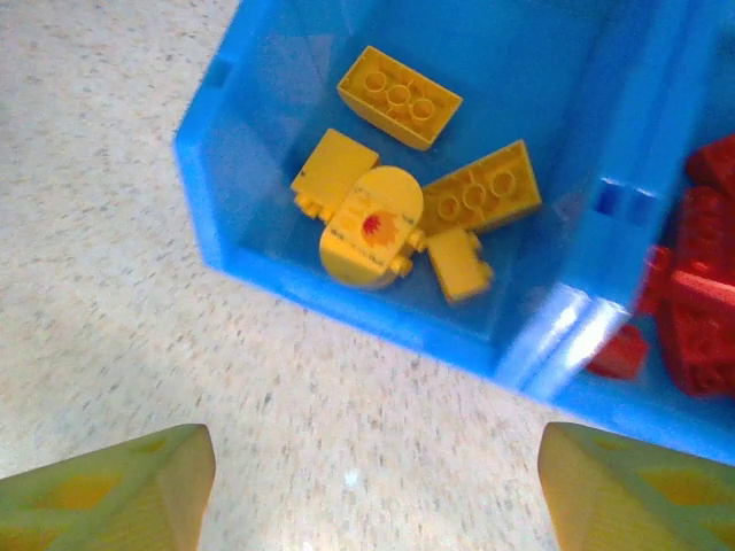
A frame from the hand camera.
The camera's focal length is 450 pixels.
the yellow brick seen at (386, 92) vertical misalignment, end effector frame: up by 0.06 m
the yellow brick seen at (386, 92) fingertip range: 0.21 m
